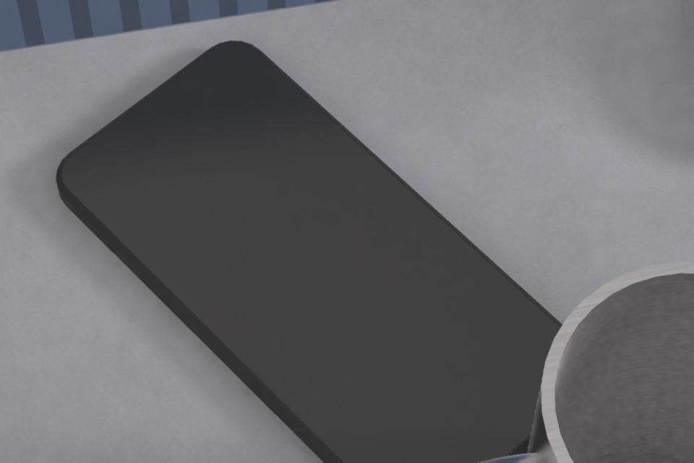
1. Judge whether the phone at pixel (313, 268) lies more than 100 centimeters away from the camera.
no
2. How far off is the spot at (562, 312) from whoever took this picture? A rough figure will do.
60 centimeters
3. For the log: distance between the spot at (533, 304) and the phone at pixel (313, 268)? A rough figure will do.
6 centimeters
